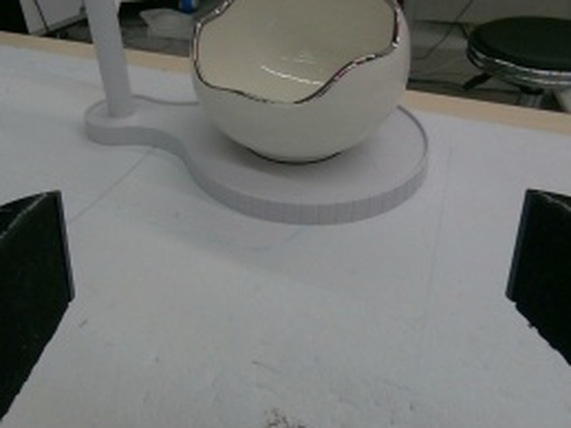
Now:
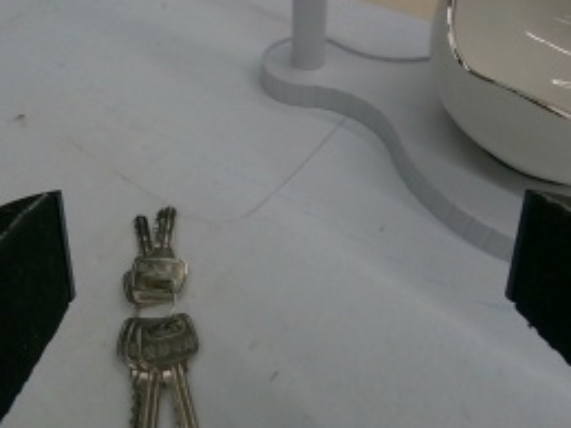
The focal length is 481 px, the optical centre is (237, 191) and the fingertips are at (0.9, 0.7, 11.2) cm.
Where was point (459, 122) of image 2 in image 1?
[227, 133]
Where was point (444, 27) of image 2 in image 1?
[191, 62]
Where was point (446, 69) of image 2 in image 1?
[200, 91]
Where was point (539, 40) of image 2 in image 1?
[269, 71]
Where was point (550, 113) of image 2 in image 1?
[258, 102]
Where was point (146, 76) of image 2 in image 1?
out of view
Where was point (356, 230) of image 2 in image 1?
[156, 219]
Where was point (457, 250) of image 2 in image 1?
[232, 219]
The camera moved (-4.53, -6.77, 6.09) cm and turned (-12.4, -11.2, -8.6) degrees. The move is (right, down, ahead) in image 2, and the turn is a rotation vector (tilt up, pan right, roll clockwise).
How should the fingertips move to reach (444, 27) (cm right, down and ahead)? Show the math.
Same point in image 1: (191, 62)
Lens distortion: small
Without the rotation = (191, 62) rotated by (12.4, 11.2, 8.6) degrees = (316, -58)
Shift in x = 316 - 444 = -128 px
Pixels from centre = 316 - 237 = 79 px
Depth = (focal length × move right - pixels from centre × move ahead) / shift = (481 × (-4.53) - 79 × 6.09) / (-128) = (-2178.93 - 481.11) / (-128) = -2660.04 / (-128) = 20.8 cm
Right of the camera = (x - centre x) × depth / focal length = (444 - 237) × 20.8 / 481 = 9.0 cm
Down from the camera = (y - centre y) × depth / focal length = (27 - 191) × 20.8 / 481 = -7.1 cm
From the fingertips = (right, down, depth) - fingertips = (9.0, -7.1, 20.8) - (0.9, 0.7, 11.2) = (8.1, -7.8, 9.6) cm
If I closed now, would that point be between the fingertips? no
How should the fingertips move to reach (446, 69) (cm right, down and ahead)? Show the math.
Same point in image 1: (200, 91)
Lens distortion: small
Without the rotation = (200, 91) rotated by (12.4, 11.2, 8.6) degrees = (320, -23)
Shift in x = 320 - 446 = -126 px
Pixels from centre = 320 - 237 = 83 px
Depth = (focal length × move right - pixels from centre × move ahead) / shift = (481 × (-4.53) - 83 × 6.09) / (-126) = (-2178.93 - 505.47) / (-126) = -2684.4 / (-126) = 21.3 cm
Right of the camera = (x - centre x) × depth / focal length = (446 - 237) × 21.3 / 481 = 9.3 cm
Down from the camera = (y - centre y) × depth / focal length = (69 - 191) × 21.3 / 481 = -5.4 cm
From the fingertips = (right, down, depth) - fingertips = (9.3, -5.4, 21.3) - (0.9, 0.7, 11.2) = (8.4, -6.1, 10.1) cm
If I closed now, would that point be between the fingertips? no
